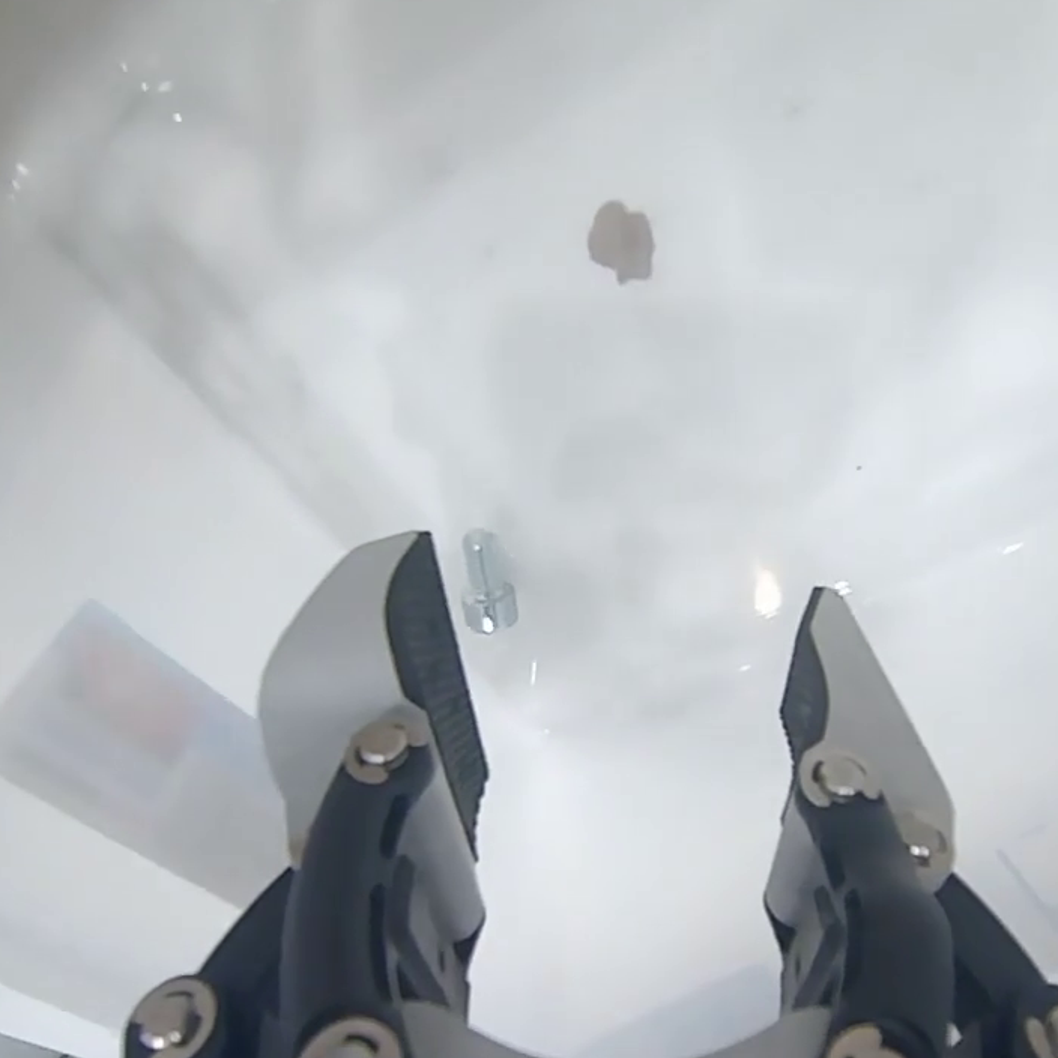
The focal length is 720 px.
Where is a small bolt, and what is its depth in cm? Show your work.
Pixel: (490, 582)
Edges: (490, 532), (490, 633)
Span in pixels = 633 - 532 = 101 px
Physical span ~ 2.5 cm
Distance from the camera = focal length * physical span / span in pixels = 720 * 2.5 / 101 = 17.8 cm
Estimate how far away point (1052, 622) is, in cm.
19.4
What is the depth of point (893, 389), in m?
0.15
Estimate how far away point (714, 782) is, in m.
0.23
